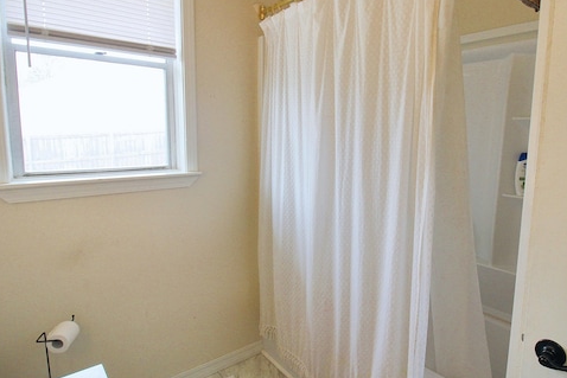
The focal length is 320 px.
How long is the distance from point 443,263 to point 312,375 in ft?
3.08

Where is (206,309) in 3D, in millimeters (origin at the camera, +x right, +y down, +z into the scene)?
(-455, 729, 1999)

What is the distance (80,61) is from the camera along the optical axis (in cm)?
160

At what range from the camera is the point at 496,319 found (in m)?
1.83

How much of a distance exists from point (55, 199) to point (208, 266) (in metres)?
0.84

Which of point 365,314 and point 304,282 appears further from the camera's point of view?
point 304,282

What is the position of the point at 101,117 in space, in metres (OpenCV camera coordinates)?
(-0.90, -0.35, 1.66)

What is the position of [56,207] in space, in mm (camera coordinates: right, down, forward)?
(-1020, 85, 1532)

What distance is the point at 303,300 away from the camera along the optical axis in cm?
174

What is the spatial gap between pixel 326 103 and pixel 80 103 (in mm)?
1180

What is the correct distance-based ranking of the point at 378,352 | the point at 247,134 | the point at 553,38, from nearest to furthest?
1. the point at 553,38
2. the point at 378,352
3. the point at 247,134

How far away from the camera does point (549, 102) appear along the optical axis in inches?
30.2

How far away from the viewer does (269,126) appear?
1862 mm

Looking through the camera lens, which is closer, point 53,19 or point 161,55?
point 53,19

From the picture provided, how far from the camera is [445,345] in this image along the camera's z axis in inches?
51.6

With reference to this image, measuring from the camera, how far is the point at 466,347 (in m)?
1.28

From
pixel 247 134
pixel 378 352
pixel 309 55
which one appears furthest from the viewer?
pixel 247 134

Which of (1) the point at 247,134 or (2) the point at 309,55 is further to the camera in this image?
(1) the point at 247,134

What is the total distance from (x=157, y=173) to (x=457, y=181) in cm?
144

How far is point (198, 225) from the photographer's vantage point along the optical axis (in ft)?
6.28

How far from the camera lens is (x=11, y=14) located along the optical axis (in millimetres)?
1399

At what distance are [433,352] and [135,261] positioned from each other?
1.50 meters

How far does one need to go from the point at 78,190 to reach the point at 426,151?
4.97 feet
